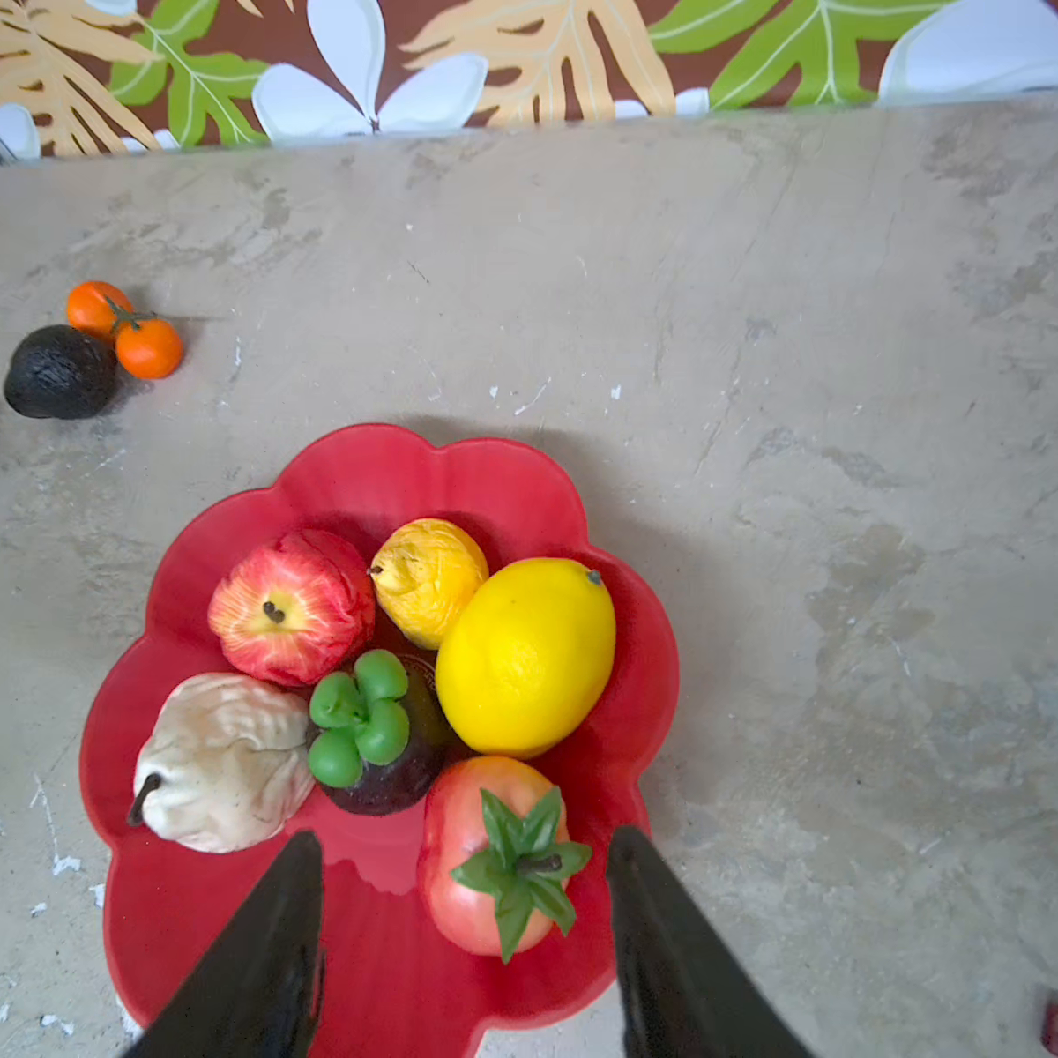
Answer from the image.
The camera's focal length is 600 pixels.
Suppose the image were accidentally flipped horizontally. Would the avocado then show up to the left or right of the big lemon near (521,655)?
Right
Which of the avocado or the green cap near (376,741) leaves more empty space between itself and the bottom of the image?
The avocado
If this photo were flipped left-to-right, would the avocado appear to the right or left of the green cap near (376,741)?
Right
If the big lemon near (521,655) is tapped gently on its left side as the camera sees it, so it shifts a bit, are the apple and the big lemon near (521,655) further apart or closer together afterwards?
Further apart
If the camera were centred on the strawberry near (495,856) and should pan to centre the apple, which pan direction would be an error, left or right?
Right
